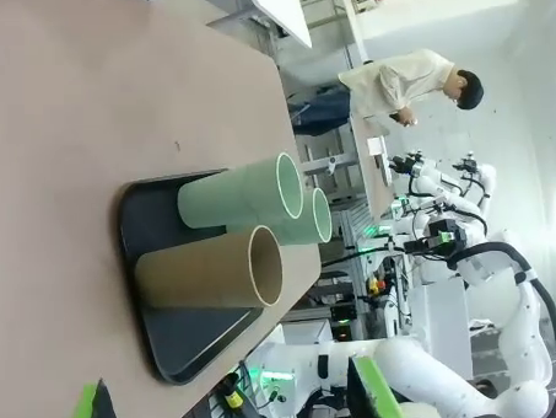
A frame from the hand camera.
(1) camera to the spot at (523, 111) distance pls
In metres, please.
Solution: ~4.762 metres.
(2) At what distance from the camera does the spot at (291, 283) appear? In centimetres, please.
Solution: ~96.5 centimetres.
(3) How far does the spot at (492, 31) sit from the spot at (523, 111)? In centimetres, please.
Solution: ~122.2 centimetres.
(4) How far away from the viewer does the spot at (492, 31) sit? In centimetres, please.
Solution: ~403.2 centimetres.
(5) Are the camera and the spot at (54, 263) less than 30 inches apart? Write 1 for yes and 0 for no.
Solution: 1
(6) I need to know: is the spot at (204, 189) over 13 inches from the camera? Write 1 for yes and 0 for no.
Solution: 1
